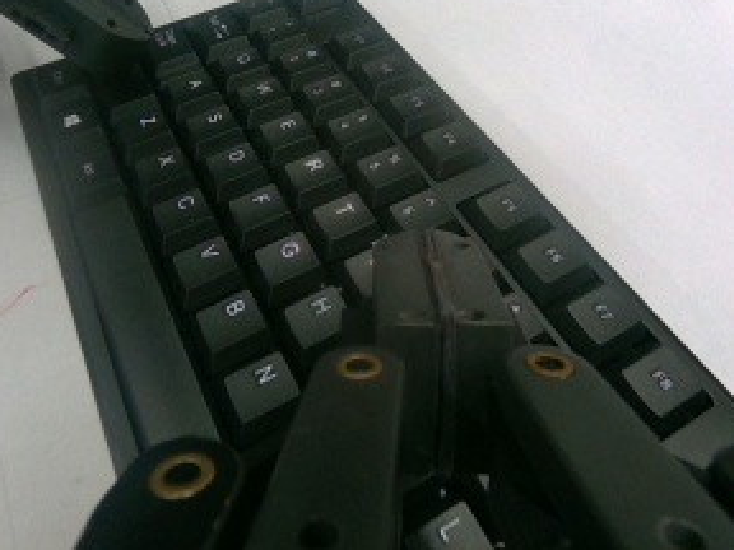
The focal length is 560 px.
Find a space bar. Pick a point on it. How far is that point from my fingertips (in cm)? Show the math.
Where the fingertips would meet: at (415, 278), depth ≈ 11.2 cm
Space bar: at (159, 385), depth ≈ 12.6 cm
Forward = object depth − fingertip depth = 12.6 − 11.2 = 1.4 cm
Right of the fingertips ≈ -5.7 cm
Down from the fingertips ≈ 2.5 cm
Straight-line distance = √(forward² + right² + down²) = √(1.4² + (-5.7)² + 2.5²) = 6.4 cm
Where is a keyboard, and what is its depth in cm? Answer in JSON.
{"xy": [279, 146], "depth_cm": 16.5}
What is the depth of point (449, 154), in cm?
16.2
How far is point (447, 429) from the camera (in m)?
0.079
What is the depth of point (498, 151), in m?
0.167
